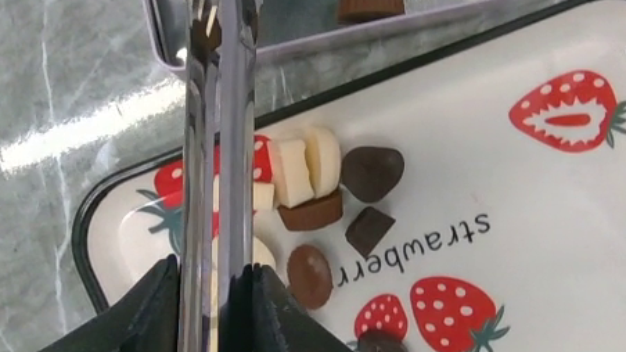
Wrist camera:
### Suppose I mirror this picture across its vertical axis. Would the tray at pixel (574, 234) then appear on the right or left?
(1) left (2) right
1

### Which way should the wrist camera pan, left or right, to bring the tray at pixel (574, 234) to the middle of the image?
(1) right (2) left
1

